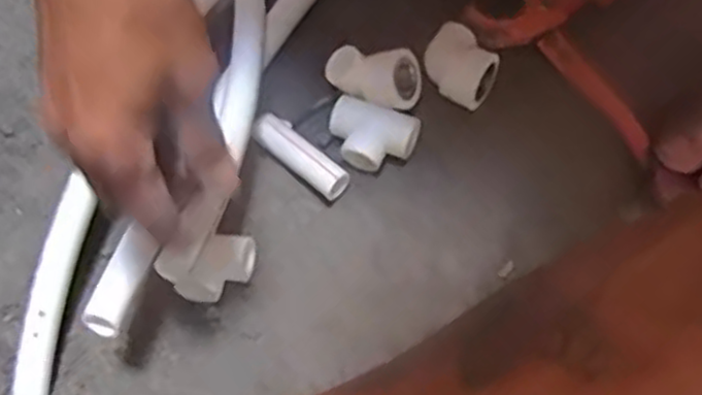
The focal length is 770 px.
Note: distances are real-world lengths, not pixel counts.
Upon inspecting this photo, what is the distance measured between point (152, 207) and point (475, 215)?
241 millimetres

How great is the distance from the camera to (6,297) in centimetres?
49.5

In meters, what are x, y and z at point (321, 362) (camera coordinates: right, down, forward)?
(-0.018, 0.101, 0.472)

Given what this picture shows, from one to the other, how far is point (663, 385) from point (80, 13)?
237 millimetres

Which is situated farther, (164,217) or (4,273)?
(4,273)

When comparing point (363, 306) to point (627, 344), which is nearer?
point (627, 344)

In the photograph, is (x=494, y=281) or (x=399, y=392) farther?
(x=494, y=281)

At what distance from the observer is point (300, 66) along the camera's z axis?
542mm

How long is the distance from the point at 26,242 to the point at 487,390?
13.98 inches

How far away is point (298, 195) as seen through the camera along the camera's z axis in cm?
50.0

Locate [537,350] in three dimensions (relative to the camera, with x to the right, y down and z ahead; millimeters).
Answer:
(66, 54, 272)

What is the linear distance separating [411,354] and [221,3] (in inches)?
11.43

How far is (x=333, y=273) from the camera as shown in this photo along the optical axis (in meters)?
0.489

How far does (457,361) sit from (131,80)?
6.53 inches

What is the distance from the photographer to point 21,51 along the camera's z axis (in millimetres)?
565

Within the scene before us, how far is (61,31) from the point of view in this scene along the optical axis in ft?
0.929

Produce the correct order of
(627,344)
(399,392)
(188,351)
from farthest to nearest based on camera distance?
1. (188,351)
2. (399,392)
3. (627,344)

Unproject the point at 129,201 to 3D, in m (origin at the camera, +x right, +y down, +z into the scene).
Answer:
(-0.090, 0.002, 0.311)

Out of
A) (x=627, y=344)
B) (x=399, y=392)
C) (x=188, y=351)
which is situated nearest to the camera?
(x=627, y=344)

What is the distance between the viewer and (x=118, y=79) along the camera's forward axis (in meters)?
0.290

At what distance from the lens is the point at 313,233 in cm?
49.4

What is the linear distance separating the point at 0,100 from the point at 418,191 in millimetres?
304

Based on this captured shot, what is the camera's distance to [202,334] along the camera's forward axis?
18.62 inches
